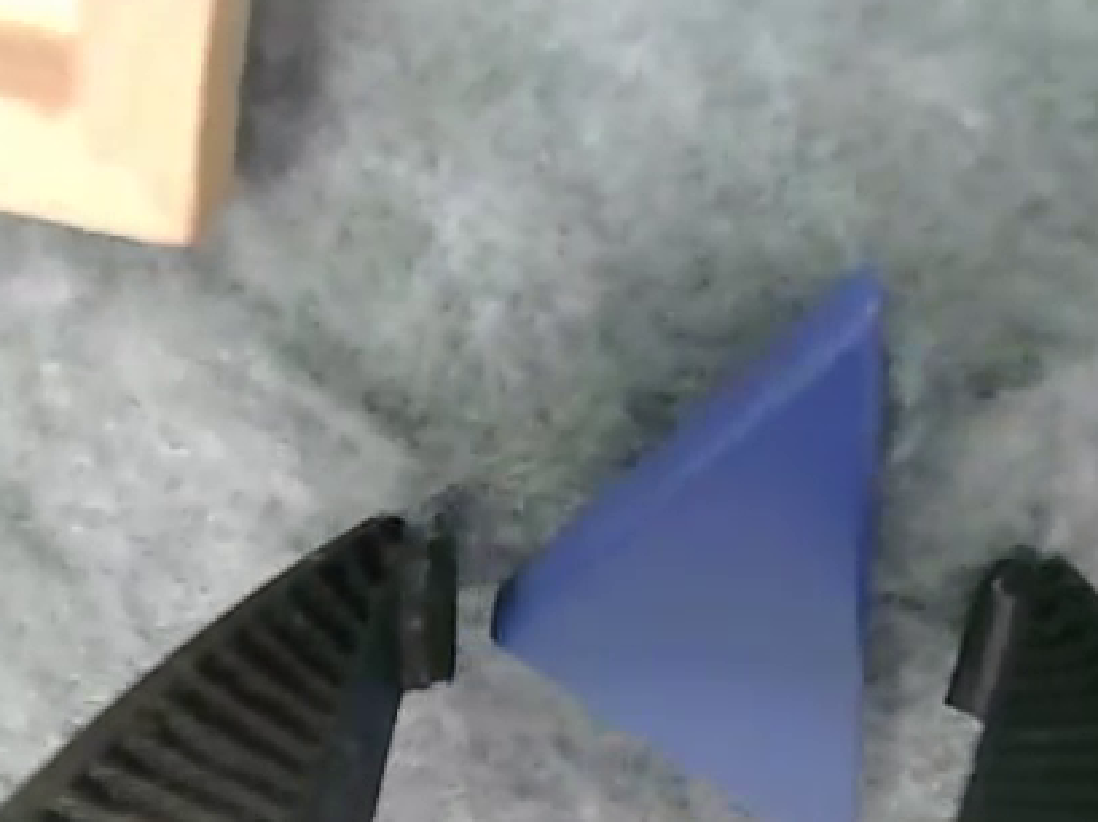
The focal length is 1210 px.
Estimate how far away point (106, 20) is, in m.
0.089
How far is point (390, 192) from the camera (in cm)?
10.5
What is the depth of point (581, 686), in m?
0.125
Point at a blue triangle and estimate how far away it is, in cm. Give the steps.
Pixel: (702, 605)
Endpoints: (550, 547), (869, 567)
Size in pixels = √((869 - 550)² + (567 - 547)²) = 320 px
Actual size ≈ 3.0 cm
Distance from the camera = focal length · actual size / size in pixels = 1210 · 3.0 / 320 = 11.3 cm
